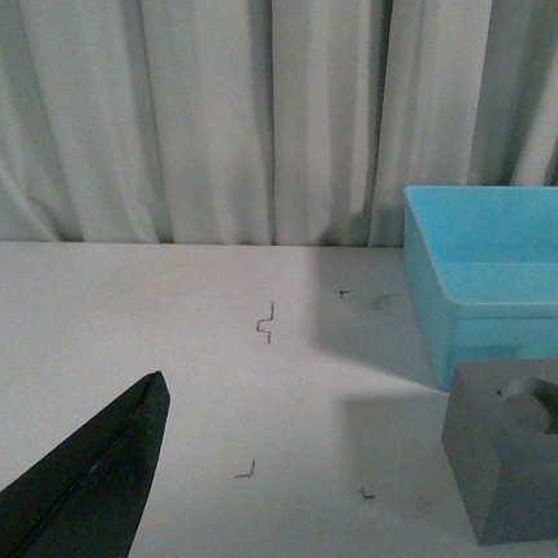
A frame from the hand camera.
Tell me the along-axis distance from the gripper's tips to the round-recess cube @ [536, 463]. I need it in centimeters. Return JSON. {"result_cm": 12.5}
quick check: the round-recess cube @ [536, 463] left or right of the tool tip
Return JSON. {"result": "right"}
